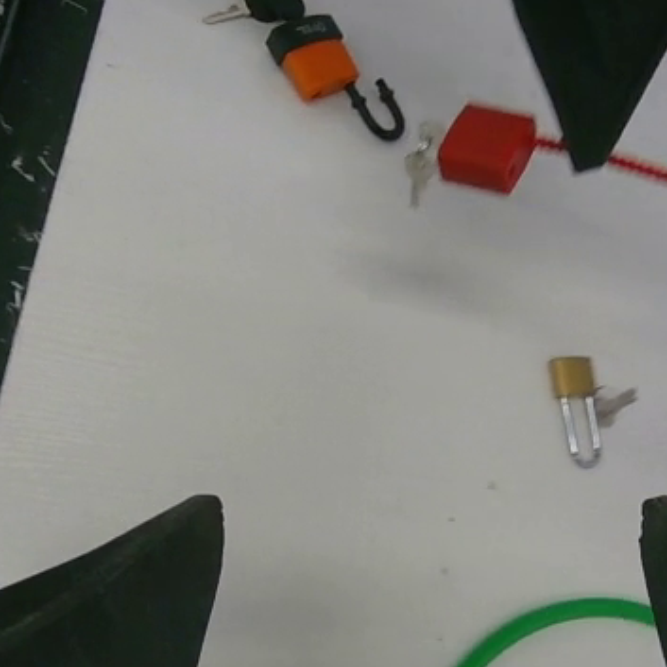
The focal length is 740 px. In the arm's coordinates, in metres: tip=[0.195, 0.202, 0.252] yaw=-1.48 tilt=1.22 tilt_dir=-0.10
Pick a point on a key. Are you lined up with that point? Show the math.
Key: at (269, 0)
Spot straight below the gripper: (205, 596)
Error right in the picture ≈ 0.003 m
Error up in the picture ≈ 0.353 m
Picture right, in the arm's axes = (cos(yaw), sin(yaw)) = (cos(-1.48), sin(-1.48)) = (0.091, -0.996)
Picture up, in the arm's axes = (-sin(yaw), cos(yaw)) = (0.996, 0.091)
Move = error right × picture right + error up × picture up = 0.003 × (0.091, -0.996) + 0.353 × (0.996, 0.091) = (0.352, 0.029) m
Goal = tip + move = (0.195, 0.202) + (0.352, 0.029) = (0.547, 0.231) m
Distance to move = √(0.352² + 0.029²) = 0.353 m
Lined up (within 0.02 m)? 0.353 ≥ 0.02, so no
